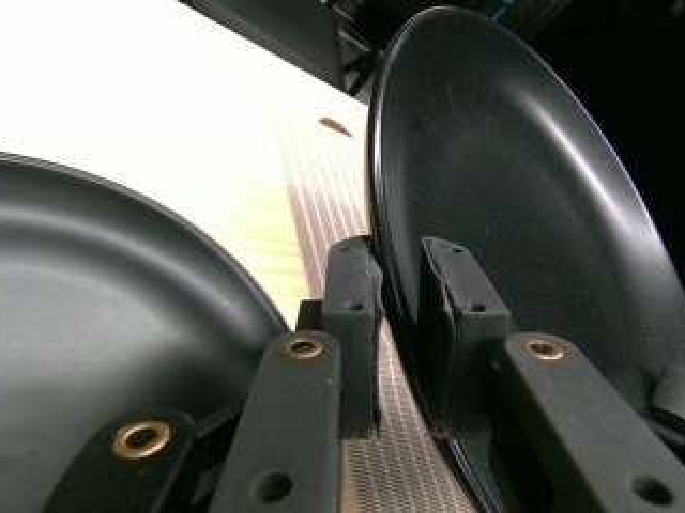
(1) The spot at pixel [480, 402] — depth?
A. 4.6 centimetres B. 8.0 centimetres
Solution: B
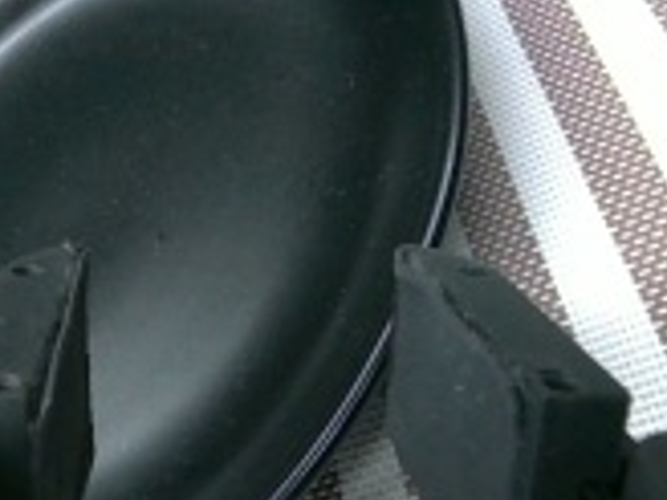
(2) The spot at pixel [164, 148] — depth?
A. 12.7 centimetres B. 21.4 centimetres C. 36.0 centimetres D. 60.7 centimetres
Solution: B
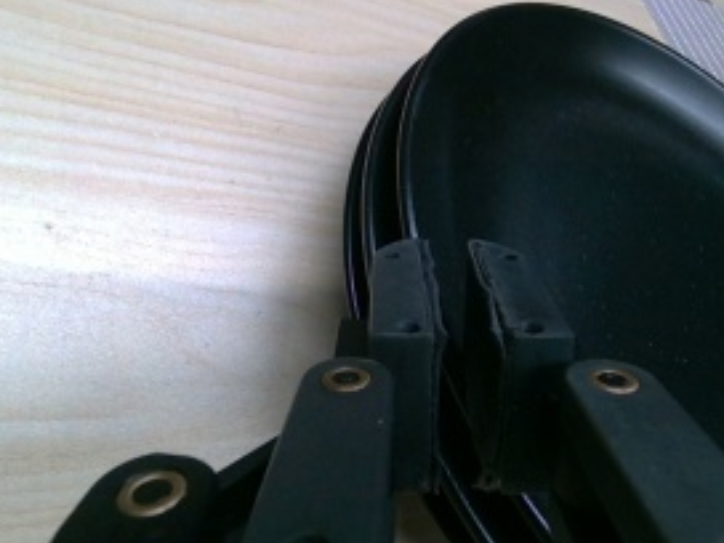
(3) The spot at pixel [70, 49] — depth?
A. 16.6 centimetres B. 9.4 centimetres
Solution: A
